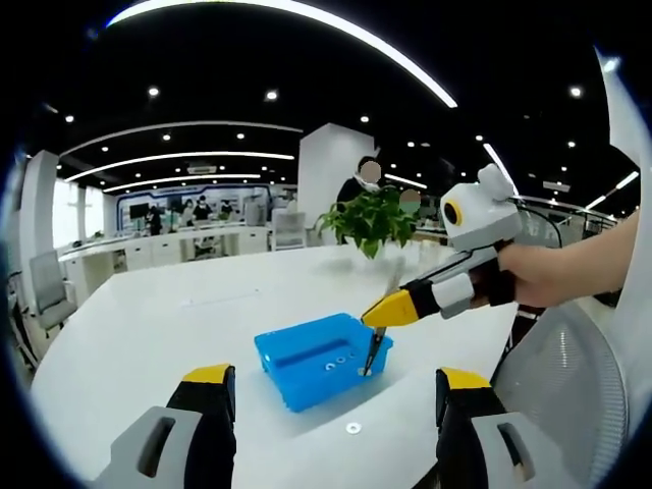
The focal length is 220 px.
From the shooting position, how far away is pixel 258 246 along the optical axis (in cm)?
274.0

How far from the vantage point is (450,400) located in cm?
6.9

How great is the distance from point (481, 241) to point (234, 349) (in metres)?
0.385

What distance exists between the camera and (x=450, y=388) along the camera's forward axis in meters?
0.078

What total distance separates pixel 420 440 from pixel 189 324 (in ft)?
1.535

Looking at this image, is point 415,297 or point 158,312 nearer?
point 415,297

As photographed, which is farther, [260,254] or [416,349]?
[260,254]

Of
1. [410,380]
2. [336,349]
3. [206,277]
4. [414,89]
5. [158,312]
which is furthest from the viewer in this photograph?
[414,89]

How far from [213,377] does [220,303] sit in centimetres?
48.7

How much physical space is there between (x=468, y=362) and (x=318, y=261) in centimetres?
78.5

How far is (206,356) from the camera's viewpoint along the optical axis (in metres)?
0.291

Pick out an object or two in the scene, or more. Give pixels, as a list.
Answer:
- white table (154, 336)

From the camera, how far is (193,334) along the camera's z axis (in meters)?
0.343

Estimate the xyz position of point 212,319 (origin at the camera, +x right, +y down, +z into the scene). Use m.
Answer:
(-0.281, 0.121, 0.413)

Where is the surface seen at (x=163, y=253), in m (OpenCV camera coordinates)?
(-2.054, -0.147, 1.920)

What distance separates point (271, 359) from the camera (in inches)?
11.58

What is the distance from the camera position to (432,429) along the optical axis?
17.8 centimetres

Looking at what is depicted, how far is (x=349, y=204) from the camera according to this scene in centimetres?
80.6
